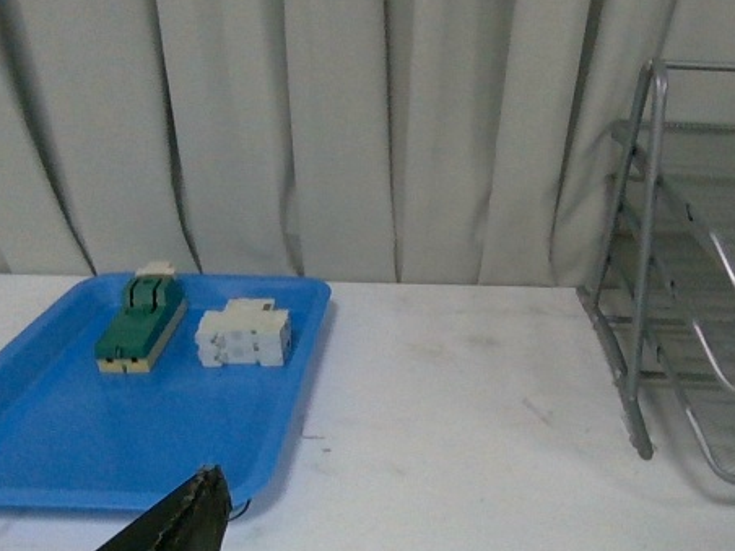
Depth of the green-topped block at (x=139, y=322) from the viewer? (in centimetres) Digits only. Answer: 59.1
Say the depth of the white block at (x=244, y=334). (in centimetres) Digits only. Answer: 56.9
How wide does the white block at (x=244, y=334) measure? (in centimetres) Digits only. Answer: 8.1
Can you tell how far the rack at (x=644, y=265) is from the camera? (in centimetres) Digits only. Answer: 49.4
